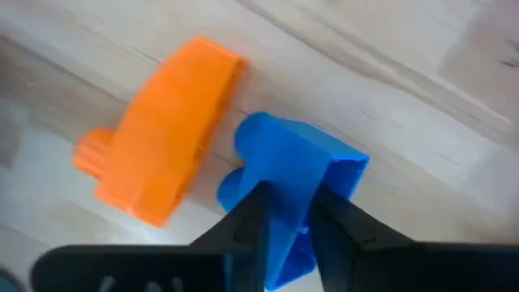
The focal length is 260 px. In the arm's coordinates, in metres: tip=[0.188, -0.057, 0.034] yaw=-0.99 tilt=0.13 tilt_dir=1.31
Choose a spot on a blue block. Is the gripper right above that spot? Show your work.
Blue block: pixel (302, 165)
Spot straight below the gripper: (288, 191)
Offset right in the picture ≈ 0.005 m
Offset up in the picture ≈ 0.016 m
Picture right, in the arm's axes = (cos(yaw), sin(yaw)) = (cos(-0.99), sin(-0.99)) = (0.549, -0.836)
Picture up, in the arm's axes = (-sin(yaw), cos(yaw)) = (0.836, 0.549)
Move = offset right × picture right + offset up × picture up = 0.005 × (0.549, -0.836) + 0.016 × (0.836, 0.549) = (0.016, 0.005) m
Goal = tip + move = (0.188, -0.057) + (0.016, 0.005) = (0.204, -0.052) m
Distance to move = √(0.016² + 0.005²) = 0.017 m
Lined up (within 0.02 m)? 0.017 < 0.02, so yes
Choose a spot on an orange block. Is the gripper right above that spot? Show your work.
Orange block: pixel (162, 139)
Spot straight below the gripper: (288, 191)
Offset right in the picture ≈ -0.055 m
Offset up in the picture ≈ 0.020 m
Picture right, in the arm's axes = (cos(yaw), sin(yaw)) = (cos(-0.99), sin(-0.99)) = (0.549, -0.836)
Picture up, in the arm's axes = (-sin(yaw), cos(yaw)) = (0.836, 0.549)
Move = offset right × picture right + offset up × picture up = -0.055 × (0.549, -0.836) + 0.020 × (0.836, 0.549) = (-0.013, 0.057) m
Goal = tip + move = (0.188, -0.057) + (-0.013, 0.057) = (0.175, 0.000) m
Distance to move = √((-0.013)² + 0.057²) = 0.058 m
Lined up (within 0.02 m)? 0.058 ≥ 0.02, so no
